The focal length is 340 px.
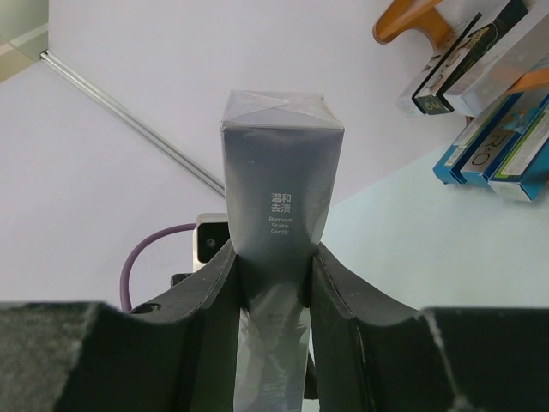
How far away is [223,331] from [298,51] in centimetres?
71.3

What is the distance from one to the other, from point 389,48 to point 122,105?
0.778m

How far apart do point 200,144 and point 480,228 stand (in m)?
0.776

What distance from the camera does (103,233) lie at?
2.918ft

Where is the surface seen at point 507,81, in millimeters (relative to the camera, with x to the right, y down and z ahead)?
(270, -149, 390)

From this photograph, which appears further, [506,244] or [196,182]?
[196,182]

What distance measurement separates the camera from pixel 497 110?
546mm

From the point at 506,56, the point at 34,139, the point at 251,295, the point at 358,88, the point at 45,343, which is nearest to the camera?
the point at 45,343

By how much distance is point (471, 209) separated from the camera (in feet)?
1.810

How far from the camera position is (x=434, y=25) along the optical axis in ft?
1.856

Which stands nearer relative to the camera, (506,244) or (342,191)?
(506,244)

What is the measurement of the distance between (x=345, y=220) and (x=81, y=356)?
0.879m

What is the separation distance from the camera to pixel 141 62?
2.823ft

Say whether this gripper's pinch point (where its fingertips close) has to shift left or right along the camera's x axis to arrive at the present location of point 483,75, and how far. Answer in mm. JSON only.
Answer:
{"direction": "right", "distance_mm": 242}

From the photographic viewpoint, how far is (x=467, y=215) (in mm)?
551

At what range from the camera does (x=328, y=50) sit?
26.51 inches

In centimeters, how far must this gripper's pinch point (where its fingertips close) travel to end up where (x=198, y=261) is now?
17.6

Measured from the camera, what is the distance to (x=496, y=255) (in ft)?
1.517

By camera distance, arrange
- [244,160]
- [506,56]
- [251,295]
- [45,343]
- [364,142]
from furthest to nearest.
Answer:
[364,142]
[506,56]
[251,295]
[244,160]
[45,343]

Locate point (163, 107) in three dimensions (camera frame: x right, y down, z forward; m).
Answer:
(-0.329, -0.286, 0.954)

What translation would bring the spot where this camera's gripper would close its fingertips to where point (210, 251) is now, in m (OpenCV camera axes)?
(-0.061, 0.023, 0.158)

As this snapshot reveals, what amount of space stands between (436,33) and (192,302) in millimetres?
655

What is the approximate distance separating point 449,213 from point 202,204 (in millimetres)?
738

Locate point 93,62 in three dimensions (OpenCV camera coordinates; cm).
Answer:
(-51.5, -40.5, 92.1)

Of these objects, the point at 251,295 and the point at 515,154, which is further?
the point at 515,154

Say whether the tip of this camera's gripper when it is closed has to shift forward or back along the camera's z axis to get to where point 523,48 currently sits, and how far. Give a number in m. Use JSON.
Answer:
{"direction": "forward", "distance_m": 0.229}

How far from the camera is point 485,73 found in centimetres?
38.8
